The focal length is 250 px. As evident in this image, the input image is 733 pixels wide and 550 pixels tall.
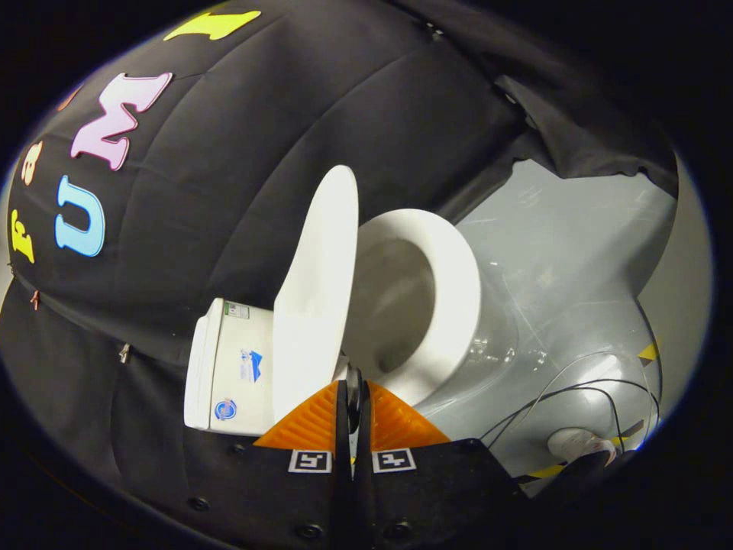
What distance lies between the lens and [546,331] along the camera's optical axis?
423 millimetres

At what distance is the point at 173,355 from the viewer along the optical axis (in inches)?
34.54

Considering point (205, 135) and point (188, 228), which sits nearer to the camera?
point (205, 135)

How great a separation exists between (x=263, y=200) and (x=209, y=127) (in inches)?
11.52

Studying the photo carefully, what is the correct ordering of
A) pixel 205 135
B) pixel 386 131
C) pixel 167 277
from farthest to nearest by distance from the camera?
pixel 167 277, pixel 386 131, pixel 205 135

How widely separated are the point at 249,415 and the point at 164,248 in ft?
2.087

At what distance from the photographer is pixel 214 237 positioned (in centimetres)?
64.7

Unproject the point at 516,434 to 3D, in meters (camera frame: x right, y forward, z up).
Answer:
(0.325, 0.346, -0.374)

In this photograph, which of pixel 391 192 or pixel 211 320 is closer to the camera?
pixel 211 320

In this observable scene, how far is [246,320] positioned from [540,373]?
0.678 m

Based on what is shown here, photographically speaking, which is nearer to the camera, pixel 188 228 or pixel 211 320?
pixel 211 320

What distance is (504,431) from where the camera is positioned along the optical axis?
36.9 centimetres

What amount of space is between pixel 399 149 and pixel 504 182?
0.352 metres

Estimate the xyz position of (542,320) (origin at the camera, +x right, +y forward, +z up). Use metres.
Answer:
(0.386, 0.441, -0.107)

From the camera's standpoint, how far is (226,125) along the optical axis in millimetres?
434

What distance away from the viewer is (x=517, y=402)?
0.388 meters

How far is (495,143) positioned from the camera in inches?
25.24

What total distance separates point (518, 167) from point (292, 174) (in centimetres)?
70.3

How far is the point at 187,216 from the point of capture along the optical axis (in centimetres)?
57.2

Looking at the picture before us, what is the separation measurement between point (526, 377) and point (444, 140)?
0.735m

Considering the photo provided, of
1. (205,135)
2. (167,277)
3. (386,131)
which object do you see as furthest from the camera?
(167,277)

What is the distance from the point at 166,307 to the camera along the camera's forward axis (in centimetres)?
75.2

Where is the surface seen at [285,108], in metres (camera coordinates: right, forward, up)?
(-0.185, 0.453, 0.469)
